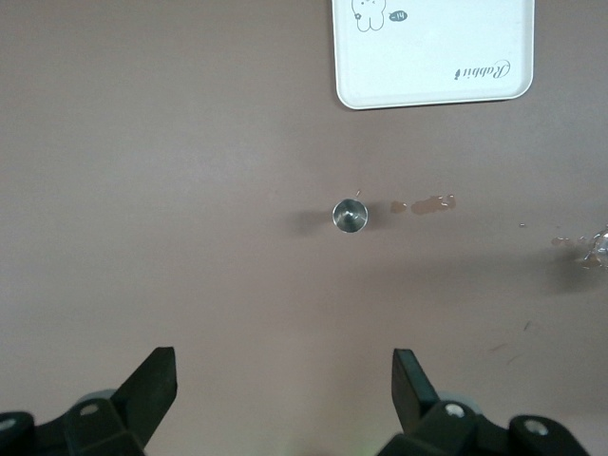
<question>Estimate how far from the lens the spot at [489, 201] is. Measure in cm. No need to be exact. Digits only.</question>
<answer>61</answer>
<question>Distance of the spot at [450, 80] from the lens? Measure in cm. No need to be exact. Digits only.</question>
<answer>59</answer>
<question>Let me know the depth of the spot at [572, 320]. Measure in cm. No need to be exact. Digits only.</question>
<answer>63</answer>
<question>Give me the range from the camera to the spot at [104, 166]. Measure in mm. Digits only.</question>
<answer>630</answer>
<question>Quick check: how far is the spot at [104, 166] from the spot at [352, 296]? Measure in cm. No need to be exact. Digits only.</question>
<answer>49</answer>
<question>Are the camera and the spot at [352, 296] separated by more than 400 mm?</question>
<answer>yep</answer>
